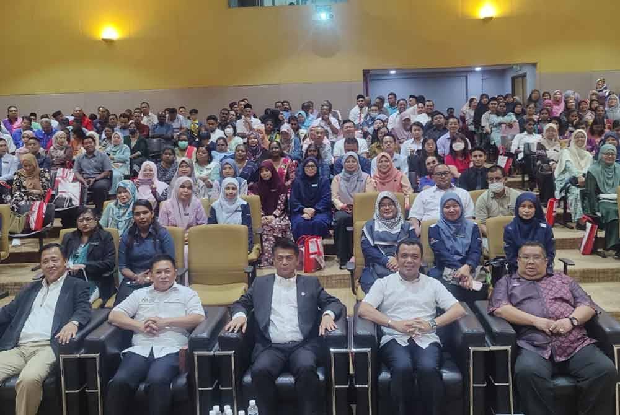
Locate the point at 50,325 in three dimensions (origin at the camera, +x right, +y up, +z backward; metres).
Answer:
(-1.54, -0.70, -3.35)

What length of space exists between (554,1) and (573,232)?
21.6ft

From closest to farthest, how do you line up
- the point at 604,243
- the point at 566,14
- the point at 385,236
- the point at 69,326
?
the point at 69,326, the point at 385,236, the point at 604,243, the point at 566,14

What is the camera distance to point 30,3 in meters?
11.3

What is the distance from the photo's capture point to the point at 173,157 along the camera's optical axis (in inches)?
252

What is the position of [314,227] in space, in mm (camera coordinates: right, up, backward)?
(44, -189, -5301)

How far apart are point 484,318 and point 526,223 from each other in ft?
3.78

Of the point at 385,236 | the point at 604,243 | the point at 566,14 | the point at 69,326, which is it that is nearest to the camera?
the point at 69,326

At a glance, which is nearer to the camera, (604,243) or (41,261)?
(41,261)

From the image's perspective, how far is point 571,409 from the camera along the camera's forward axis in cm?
291

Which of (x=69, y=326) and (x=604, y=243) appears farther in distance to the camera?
(x=604, y=243)

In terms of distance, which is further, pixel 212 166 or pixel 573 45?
pixel 573 45

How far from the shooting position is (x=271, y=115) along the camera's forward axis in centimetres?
877

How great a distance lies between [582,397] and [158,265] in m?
2.41

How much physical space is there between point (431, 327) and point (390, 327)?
225mm

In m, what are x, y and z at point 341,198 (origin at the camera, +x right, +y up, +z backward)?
(0.32, 0.09, -5.61)

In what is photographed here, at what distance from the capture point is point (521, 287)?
3.28 metres

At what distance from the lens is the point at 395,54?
11031 millimetres

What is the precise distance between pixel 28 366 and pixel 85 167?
404 cm

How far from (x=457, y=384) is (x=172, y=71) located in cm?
982

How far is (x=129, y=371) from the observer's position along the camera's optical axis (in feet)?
9.89

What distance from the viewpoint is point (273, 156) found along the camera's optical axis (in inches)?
250

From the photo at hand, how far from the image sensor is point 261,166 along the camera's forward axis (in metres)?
5.70
